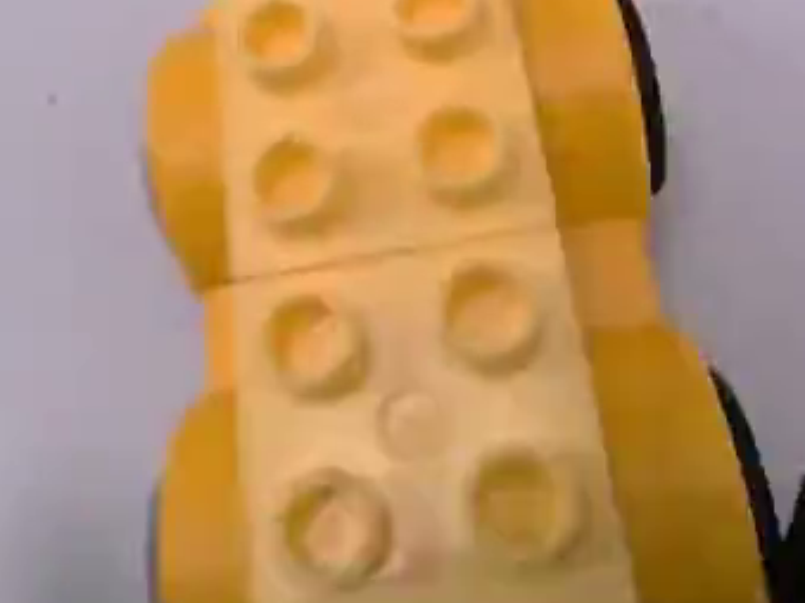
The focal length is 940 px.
<question>left/right + up/down from the gripper's centerline to the car @ (407, 321)
Measure in cm. Digits only. Count right and down as positive.</question>
<answer>(0.6, -2.4)</answer>
<question>Where along the depth axis is the car @ (407, 321), counting from the camera? Measure in cm. Digits only.</question>
<answer>8.7</answer>
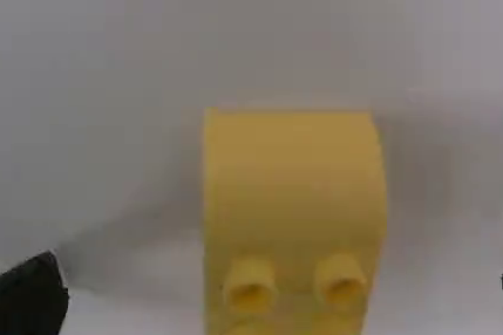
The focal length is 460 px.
<question>left/right + up/down from the gripper's centerline to the yellow curved block @ (297, 225)
Measure in cm. Digits only. Count right and down as positive.</question>
<answer>(0.2, -2.2)</answer>
<question>Where along the depth axis is the yellow curved block @ (297, 225), counting from the camera? Measure in cm. Digits only.</question>
<answer>7.6</answer>
